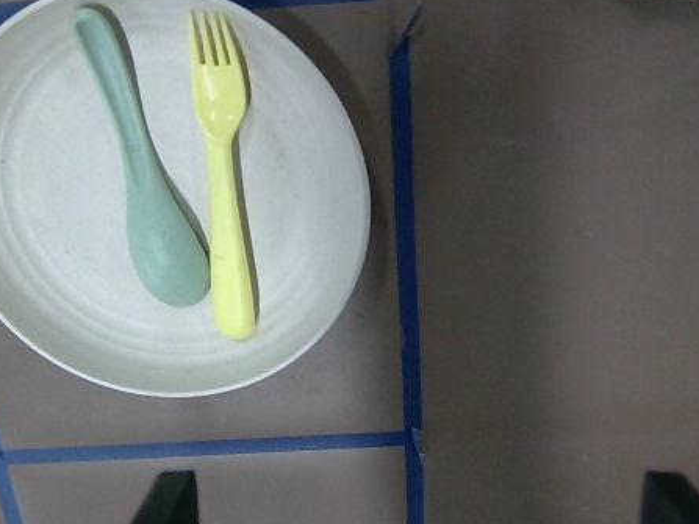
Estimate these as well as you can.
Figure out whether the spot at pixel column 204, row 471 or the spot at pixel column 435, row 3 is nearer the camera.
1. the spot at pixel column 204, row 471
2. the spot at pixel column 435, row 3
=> 2.
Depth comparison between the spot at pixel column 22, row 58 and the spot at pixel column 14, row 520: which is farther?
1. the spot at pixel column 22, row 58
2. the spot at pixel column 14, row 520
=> 2.
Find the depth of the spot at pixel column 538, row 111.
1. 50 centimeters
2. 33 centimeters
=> 2.
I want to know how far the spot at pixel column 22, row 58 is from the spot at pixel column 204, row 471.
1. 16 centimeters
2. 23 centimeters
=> 2.
